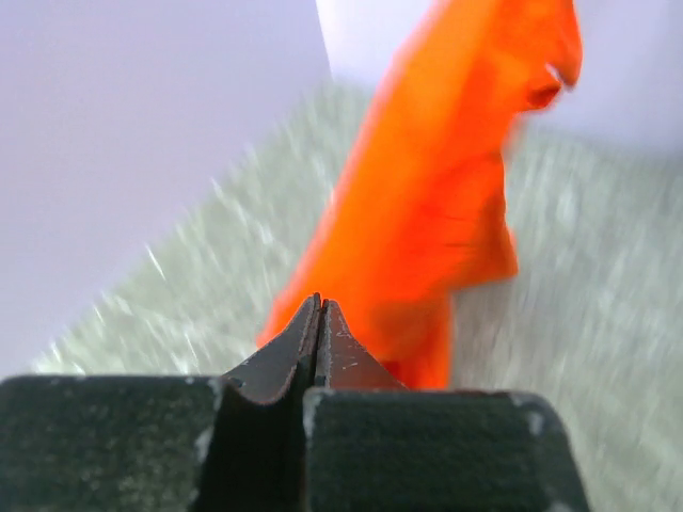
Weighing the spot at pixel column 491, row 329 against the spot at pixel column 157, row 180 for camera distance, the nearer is the spot at pixel column 491, row 329.
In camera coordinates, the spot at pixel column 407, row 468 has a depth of 0.03m.
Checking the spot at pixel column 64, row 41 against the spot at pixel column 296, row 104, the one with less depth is the spot at pixel column 64, row 41.
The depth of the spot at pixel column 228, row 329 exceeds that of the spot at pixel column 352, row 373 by 0.46m.
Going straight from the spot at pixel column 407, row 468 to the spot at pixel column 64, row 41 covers 0.59m.
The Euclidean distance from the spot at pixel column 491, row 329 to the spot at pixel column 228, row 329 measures 0.32m.
